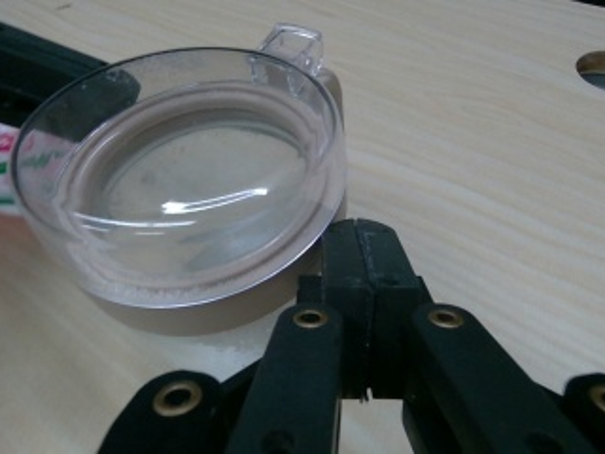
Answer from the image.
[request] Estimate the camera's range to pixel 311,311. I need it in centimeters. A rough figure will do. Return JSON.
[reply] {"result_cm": 7}
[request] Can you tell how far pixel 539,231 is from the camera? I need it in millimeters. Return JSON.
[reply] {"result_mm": 198}
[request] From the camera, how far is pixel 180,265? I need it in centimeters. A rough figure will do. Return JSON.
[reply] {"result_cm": 10}
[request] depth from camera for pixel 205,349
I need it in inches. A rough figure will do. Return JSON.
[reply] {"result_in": 7}
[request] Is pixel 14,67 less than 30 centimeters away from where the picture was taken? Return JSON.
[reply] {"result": true}
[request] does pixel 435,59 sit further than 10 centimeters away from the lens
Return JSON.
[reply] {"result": true}
